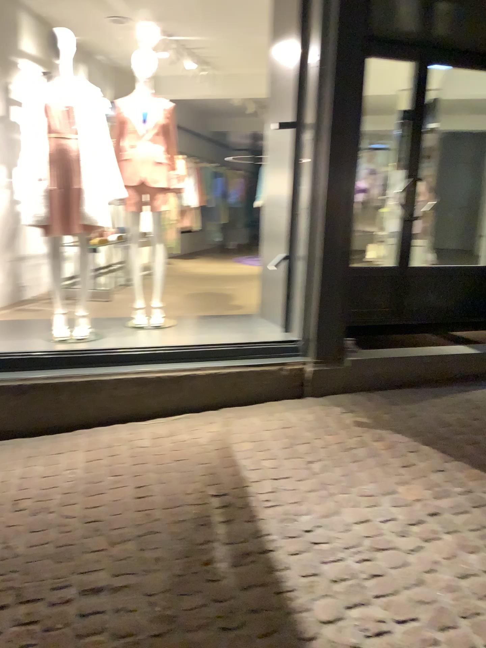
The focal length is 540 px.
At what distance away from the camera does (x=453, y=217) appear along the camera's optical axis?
4.42 meters

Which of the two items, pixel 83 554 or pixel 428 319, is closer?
pixel 83 554

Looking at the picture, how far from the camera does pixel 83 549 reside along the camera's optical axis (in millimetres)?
2082

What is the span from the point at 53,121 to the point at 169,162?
2.59 ft

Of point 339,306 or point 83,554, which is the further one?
point 339,306

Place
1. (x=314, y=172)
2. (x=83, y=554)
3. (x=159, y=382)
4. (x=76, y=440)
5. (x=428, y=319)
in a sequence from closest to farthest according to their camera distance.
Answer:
(x=83, y=554)
(x=76, y=440)
(x=159, y=382)
(x=314, y=172)
(x=428, y=319)

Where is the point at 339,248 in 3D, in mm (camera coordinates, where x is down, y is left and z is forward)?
(-450, -635, 3510)

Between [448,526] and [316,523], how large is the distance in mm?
522

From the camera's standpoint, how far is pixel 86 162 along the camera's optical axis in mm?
3369

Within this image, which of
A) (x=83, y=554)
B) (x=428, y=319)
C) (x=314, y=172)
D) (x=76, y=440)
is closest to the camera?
(x=83, y=554)

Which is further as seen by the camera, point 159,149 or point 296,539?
point 159,149

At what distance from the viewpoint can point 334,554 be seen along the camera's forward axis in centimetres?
201

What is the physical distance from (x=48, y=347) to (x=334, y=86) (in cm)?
237

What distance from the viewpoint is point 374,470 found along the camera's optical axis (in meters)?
2.59

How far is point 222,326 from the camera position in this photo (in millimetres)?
4215

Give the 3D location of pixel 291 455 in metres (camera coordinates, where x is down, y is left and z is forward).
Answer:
(0.72, -0.25, 2.78)

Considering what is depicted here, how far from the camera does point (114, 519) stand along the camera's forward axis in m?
2.27

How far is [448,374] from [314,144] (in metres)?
1.78

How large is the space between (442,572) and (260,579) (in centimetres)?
65

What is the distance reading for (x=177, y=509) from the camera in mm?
2328

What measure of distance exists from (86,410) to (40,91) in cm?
197

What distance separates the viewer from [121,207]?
3717 mm

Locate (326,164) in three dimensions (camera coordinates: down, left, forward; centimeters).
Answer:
(-98, -54, 344)
